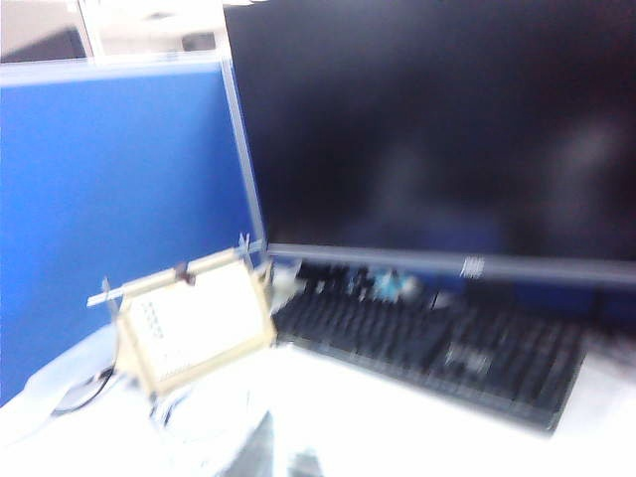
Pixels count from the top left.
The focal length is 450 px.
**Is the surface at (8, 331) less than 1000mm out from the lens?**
yes

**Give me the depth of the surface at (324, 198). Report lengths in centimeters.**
61.2

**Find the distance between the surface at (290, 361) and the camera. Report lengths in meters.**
0.649

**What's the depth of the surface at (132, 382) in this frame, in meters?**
0.659

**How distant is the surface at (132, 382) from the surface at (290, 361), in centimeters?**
23.2

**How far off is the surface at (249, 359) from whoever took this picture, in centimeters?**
66.8

